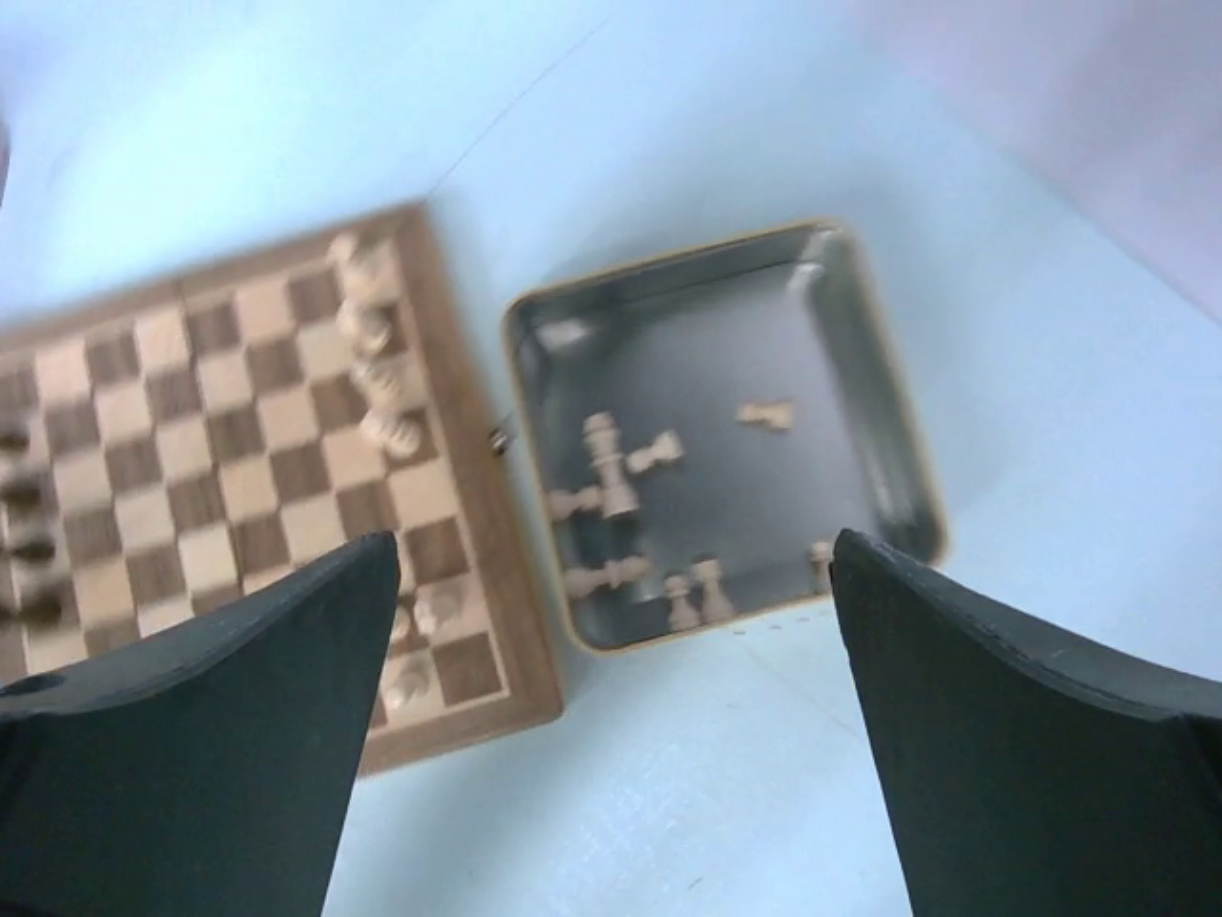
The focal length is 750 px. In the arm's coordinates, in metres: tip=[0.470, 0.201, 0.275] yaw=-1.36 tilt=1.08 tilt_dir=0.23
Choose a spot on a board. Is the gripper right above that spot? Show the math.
Board: at (201, 459)
Going straight down, the gripper lands at: (634, 586)
Offset right in the image ≈ -0.229 m
Offset up in the image ≈ 0.066 m
Image right, in the arm's axes = (cos(yaw), sin(yaw)) = (cos(-1.36), sin(-1.36)) = (0.209, -0.978)
Image up, in the arm's axes = (-sin(yaw), cos(yaw)) = (0.978, 0.209)
Move = offset right * image right + offset up * image up = -0.229 * (0.209, -0.978) + 0.066 * (0.978, 0.209) = (0.017, 0.238) m
Target = tip + move = (0.470, 0.201) + (0.017, 0.238) = (0.487, 0.439) m
Length of the move = sqrt(0.017^2 + 0.238^2) = 0.239 m
Lined up (within 0.02 m)? 0.239 >= 0.02, so no
